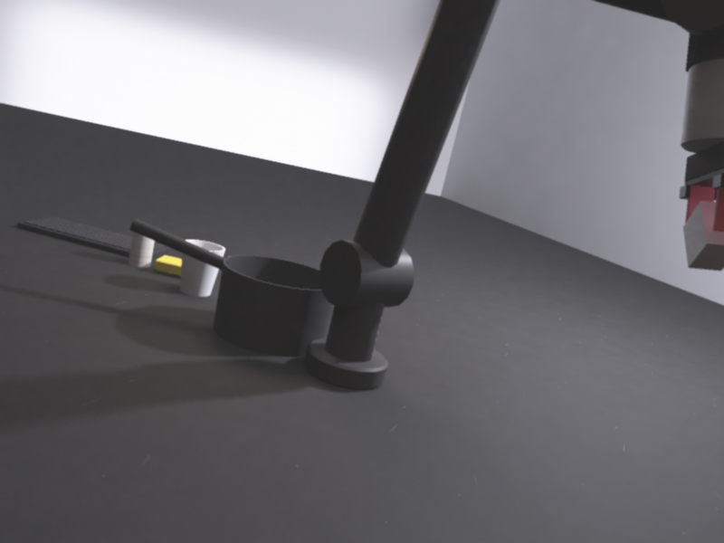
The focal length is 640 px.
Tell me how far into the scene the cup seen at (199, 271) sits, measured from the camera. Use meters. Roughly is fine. 1.2 metres
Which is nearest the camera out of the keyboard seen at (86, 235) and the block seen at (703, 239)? the block
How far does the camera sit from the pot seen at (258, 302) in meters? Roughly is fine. 1.0 metres
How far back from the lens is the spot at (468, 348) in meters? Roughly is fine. 1.3 metres
